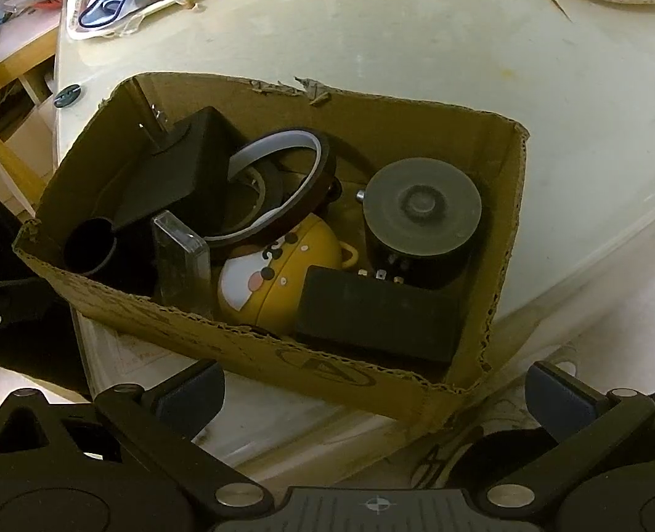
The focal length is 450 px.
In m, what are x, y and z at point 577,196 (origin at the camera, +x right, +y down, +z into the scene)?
(0.161, -0.045, 0.267)

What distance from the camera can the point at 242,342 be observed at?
0.566 ft

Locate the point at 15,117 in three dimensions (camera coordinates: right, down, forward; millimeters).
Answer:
(-657, -295, 760)

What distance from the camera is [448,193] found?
0.219 meters

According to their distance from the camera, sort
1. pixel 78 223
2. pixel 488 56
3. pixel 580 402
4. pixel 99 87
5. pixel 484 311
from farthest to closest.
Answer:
1. pixel 99 87
2. pixel 488 56
3. pixel 78 223
4. pixel 484 311
5. pixel 580 402

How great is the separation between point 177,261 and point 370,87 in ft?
0.680

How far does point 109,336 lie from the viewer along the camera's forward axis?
0.838 ft

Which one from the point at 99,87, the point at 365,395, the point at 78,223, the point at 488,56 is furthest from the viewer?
the point at 99,87

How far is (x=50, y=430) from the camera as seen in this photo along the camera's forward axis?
6.8cm

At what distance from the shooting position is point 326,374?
6.92 inches

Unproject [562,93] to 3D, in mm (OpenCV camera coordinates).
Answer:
(184, -137, 312)

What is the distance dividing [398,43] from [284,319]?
27.0cm

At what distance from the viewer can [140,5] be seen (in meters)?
0.397

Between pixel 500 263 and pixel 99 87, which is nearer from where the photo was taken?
pixel 500 263

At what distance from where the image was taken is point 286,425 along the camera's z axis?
222 millimetres

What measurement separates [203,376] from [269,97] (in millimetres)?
173

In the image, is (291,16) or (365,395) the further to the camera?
(291,16)

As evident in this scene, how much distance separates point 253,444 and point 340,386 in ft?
0.221

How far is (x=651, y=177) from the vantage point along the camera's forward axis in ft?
0.877

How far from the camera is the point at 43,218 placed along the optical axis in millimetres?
215

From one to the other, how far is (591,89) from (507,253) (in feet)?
0.835

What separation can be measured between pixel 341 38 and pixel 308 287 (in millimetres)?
268

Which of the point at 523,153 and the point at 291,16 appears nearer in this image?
the point at 523,153
